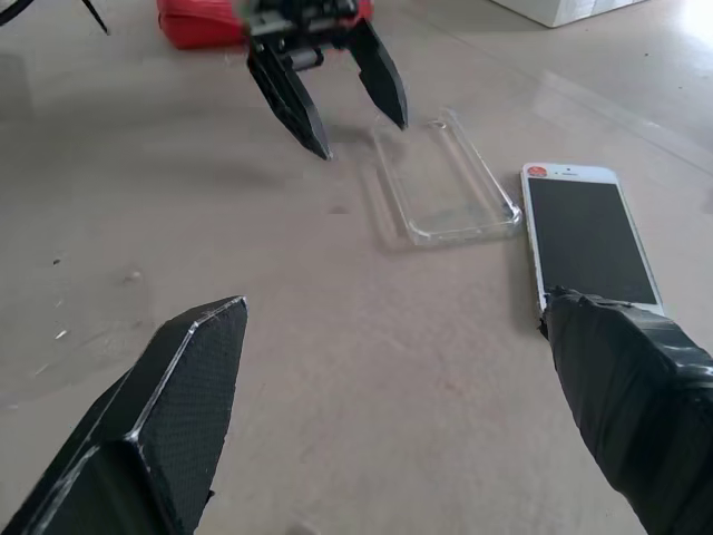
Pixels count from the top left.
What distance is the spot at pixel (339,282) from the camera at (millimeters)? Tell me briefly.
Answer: About 215 mm from the camera.
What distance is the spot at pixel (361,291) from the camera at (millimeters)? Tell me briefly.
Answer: About 211 mm from the camera.
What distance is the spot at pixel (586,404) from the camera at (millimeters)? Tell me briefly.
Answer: About 82 mm from the camera.
